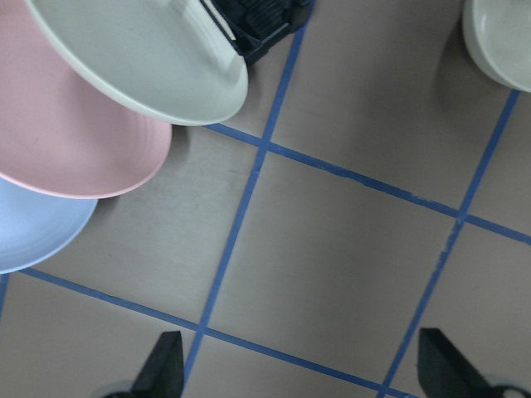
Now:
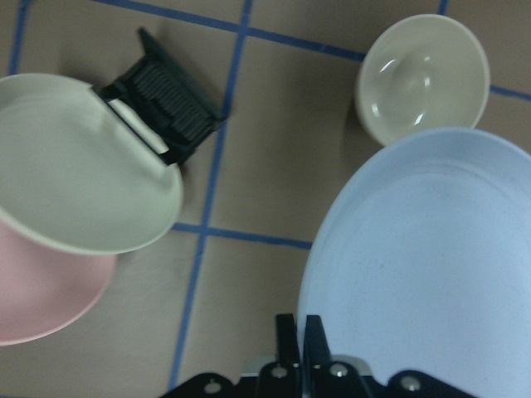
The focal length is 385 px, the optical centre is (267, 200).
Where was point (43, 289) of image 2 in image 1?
[93, 162]
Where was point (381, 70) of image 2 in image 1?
out of view
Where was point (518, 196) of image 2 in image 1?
out of view
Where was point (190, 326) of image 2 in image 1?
[233, 244]
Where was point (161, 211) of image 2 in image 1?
[223, 103]
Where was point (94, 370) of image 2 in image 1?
[131, 268]
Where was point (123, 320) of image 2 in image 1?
[167, 224]
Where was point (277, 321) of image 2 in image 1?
on the gripper
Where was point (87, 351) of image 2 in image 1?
[128, 248]
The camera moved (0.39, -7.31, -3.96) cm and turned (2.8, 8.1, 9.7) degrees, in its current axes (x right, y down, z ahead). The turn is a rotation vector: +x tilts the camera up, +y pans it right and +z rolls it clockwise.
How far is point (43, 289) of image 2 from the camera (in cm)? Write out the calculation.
Match in image 1: (93, 162)
Lens distortion: small
Corrected for the turn = (93, 162) rotated by (-2.8, -8.1, -9.7) degrees = (20, 216)
Disparity in y = 216 - 289 = -73 px
Pixels from centre = 216 - 200 = 16 px
Depth = (focal length × move down - pixels from centre × move ahead) / disparity = (385 × (-7.31) - 16 × (-3.96)) / (-73) = (-2814.35 - (-63.36)) / (-73) = -2750.99 / (-73) = 37.7 cm
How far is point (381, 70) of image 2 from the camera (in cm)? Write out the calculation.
Match in image 1: out of view, so can't triangulate
Depth ≈ 46.5 cm
